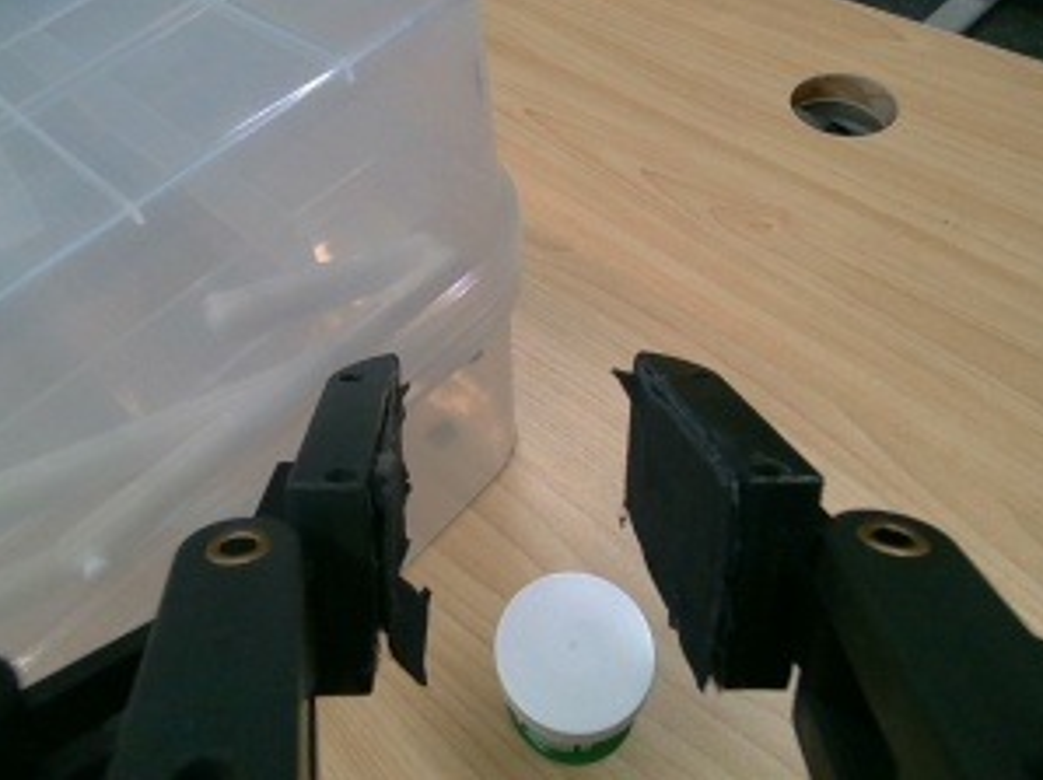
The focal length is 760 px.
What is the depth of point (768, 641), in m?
0.074
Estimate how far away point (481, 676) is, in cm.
23.8
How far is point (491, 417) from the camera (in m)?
0.251
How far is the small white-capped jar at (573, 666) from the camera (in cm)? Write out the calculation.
Actual size ≈ 4.0 cm
Edge pixels: (495, 666), (656, 666)
Size in pixels = 656 - 495 = 161 px
Distance = focal length · actual size / size in pixels = 760 · 4.0 / 161 = 18.9 cm
